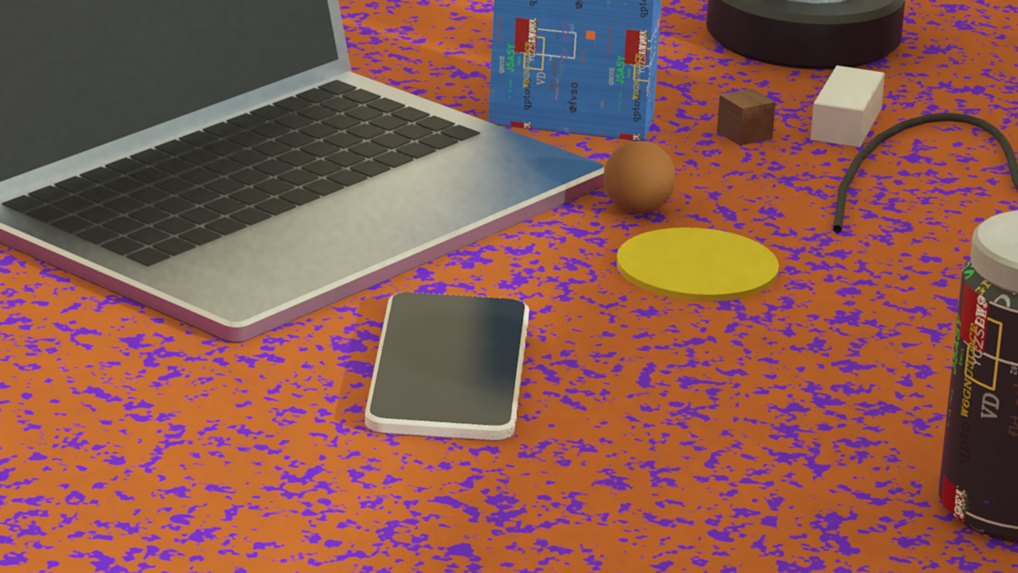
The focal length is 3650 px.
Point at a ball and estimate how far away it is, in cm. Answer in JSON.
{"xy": [639, 177], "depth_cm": 198.5}
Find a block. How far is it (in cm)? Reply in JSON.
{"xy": [746, 117], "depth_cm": 210.0}
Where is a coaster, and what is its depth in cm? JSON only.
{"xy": [697, 264], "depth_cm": 194.1}
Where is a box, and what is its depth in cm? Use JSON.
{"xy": [847, 106], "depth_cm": 210.4}
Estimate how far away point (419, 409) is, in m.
1.760
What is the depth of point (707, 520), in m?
1.689
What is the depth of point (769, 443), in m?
1.763
